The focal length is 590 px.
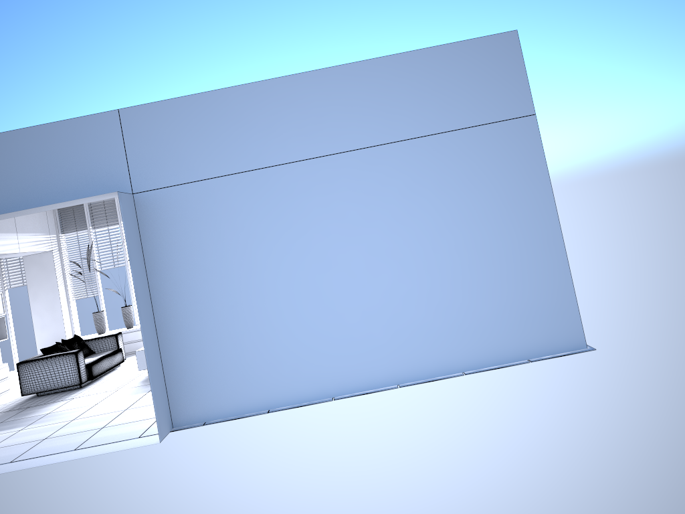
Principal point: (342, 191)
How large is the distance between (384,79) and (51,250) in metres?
8.77

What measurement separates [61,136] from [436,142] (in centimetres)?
360

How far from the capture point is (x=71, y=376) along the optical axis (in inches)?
330

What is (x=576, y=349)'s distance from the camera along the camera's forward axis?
5.43 metres

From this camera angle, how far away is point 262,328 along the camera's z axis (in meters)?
5.51

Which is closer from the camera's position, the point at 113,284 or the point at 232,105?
the point at 232,105

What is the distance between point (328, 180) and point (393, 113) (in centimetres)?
89

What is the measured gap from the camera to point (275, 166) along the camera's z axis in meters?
5.60

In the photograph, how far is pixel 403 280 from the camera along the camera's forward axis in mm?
5506

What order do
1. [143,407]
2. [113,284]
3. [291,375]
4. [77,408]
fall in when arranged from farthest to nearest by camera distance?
[113,284], [77,408], [143,407], [291,375]

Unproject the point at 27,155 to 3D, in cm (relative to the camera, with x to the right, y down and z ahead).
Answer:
(-303, -34, 567)

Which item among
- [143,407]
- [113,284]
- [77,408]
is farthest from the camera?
[113,284]

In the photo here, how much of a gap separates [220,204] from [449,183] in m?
2.17

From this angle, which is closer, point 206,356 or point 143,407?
point 206,356

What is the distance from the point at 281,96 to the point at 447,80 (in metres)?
1.60

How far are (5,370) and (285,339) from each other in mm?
6450

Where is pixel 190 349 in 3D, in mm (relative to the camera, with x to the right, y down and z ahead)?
(-1417, 1473, 5512)

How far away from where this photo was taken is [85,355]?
949 cm

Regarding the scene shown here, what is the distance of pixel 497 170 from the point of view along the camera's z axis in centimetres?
555

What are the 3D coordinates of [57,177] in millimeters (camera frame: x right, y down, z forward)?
(-2732, -138, 5645)

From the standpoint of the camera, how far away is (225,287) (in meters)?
5.54

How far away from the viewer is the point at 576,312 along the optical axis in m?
5.45

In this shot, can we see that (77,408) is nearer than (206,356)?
No
